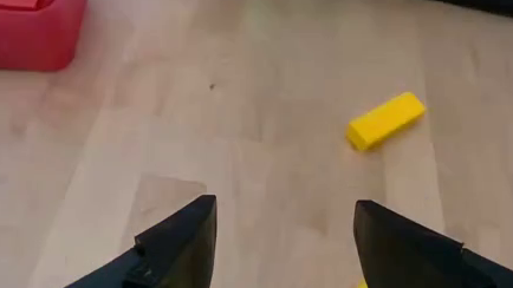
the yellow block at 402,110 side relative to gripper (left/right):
Right.
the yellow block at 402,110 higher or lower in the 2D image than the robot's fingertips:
Higher.
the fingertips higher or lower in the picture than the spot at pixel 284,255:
Higher.
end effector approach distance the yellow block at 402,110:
225 millimeters.
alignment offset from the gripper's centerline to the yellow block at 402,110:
114 millimeters to the right / 24 millimeters down.
